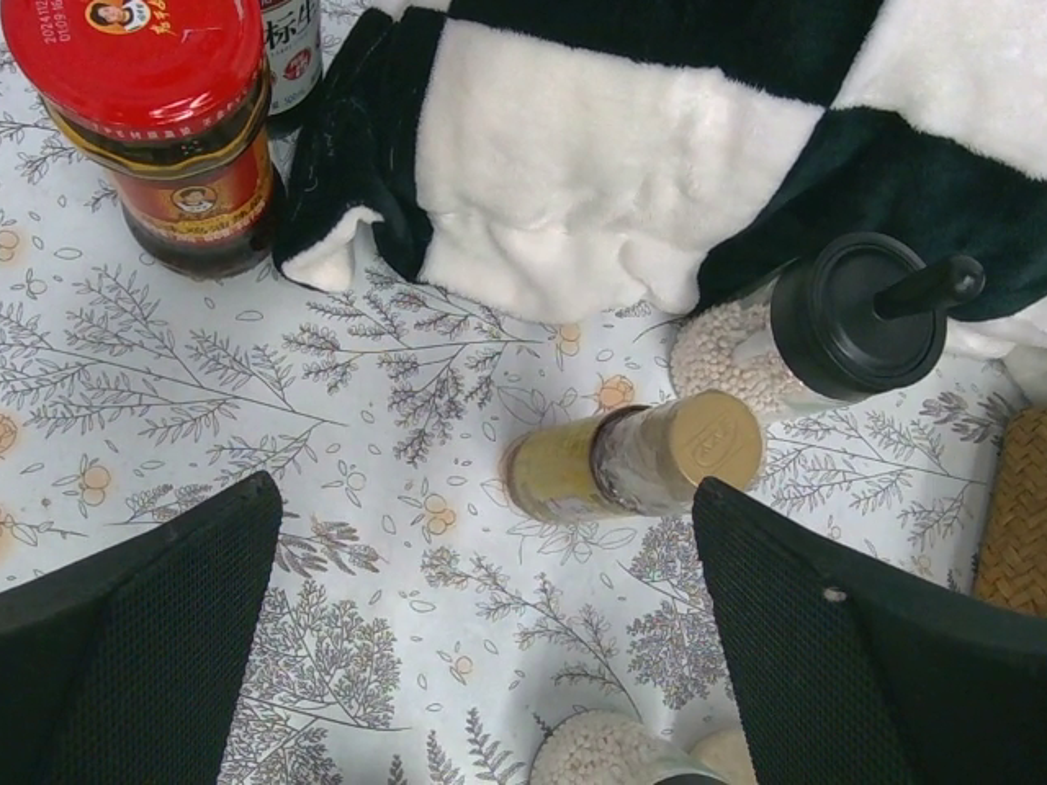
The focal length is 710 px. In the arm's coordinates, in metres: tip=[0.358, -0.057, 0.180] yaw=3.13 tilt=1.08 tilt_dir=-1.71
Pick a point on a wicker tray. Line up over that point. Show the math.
Wicker tray: at (1042, 579)
Spot straight below the gripper: (402, 513)
Error right in the image ≈ 0.303 m
Error up in the image ≈ -0.029 m
Image right, in the arm's axes = (cos(yaw), sin(yaw)) = (cos(3.13), sin(3.13)) = (-1.000, 0.012)
Image up, in the arm's axes = (-sin(yaw), cos(yaw)) = (-0.012, -1.000)
Move = error right × image right + error up × image up = 0.303 × (-1.000, 0.012) + (-0.029) × (-0.012, -1.000) = (-0.303, 0.033) m
Goal = tip + move = (0.358, -0.057) + (-0.303, 0.033) = (0.055, -0.024) m
Length of the move = √((-0.303)² + 0.033²) = 0.305 m
Lined up before moving (within 0.02 m)? 0.305 ≥ 0.02, so no
